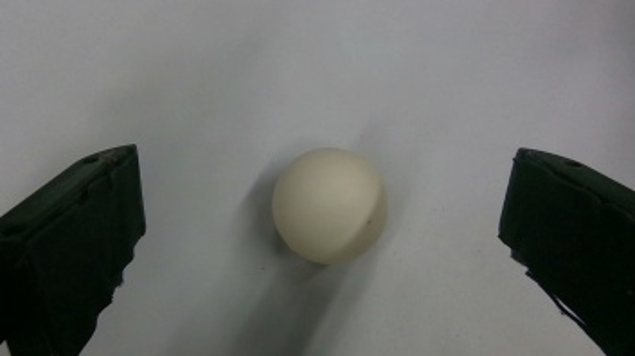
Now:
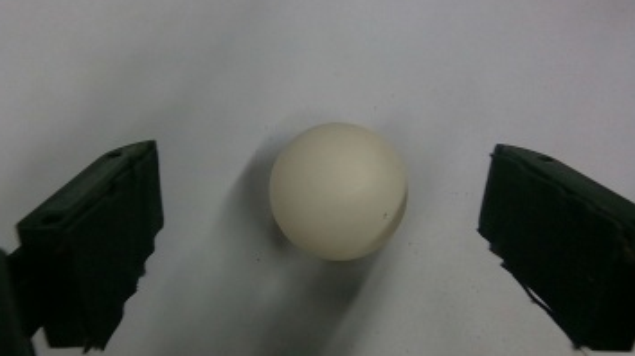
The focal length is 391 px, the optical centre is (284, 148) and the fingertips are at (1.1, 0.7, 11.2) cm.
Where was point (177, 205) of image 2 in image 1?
[186, 221]
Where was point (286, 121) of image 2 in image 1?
[285, 147]
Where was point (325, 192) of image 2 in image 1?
[318, 203]
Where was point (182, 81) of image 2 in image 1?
[190, 112]
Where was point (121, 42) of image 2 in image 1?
[136, 78]
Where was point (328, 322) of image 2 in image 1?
[312, 324]
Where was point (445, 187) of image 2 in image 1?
[423, 203]
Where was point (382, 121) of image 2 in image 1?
[367, 146]
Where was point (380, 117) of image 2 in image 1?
[365, 144]
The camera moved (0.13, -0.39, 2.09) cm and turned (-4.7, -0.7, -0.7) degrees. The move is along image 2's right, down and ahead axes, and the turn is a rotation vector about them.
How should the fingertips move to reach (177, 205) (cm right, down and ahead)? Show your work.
Match in image 1: (186, 221)
Lens distortion: small
Corrected for the turn = (186, 221) rotated by (4.7, 0.7, 0.7) degrees = (191, 187)
Disparity in y = 187 - 205 = -18 px
Pixels from centre = 187 - 148 = 39 px
Depth = (focal length * move down - pixels from centre * move ahead) / disparity = (391 * (-0.39) - 39 * 2.09) / (-18) = (-152.49 - 81.51) / (-18) = -234 / (-18) = 13.0 cm
Right of the camera = (x - centre x) * depth / focal length = (177 - 284) * 13.0 / 391 = -3.6 cm
Down from the camera = (y - centre y) * depth / focal length = (205 - 148) * 13.0 / 391 = 1.9 cm
Offset = (right, down, depth) - fingertips = (-3.6, 1.9, 13.0) - (1.1, 0.7, 11.2) = (-4.7, 1.2, 1.8) cm
Between the fingers? maybe
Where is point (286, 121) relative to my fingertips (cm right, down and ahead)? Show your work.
Match in image 1: (285, 147)
Lens distortion: small
Corrected for the turn = (285, 147) rotated by (4.7, 0.7, 0.7) degrees = (290, 115)
Disparity in y = 115 - 121 = -6 px, too small to triangulate
Depth ~ 14.1 cm
Right of the camera = (x - centre x) * depth / focal length = (286 - 284) * 14.1 / 391 = 0.1 cm
Down from the camera = (y - centre y) * depth / focal length = (121 - 148) * 14.1 / 391 = -1.0 cm
Offset = (right, down, depth) - fingertips = (0.1, -1.0, 14.1) - (1.1, 0.7, 11.2) = (-1.0, -1.7, 2.9) cm
Between the fingers? no
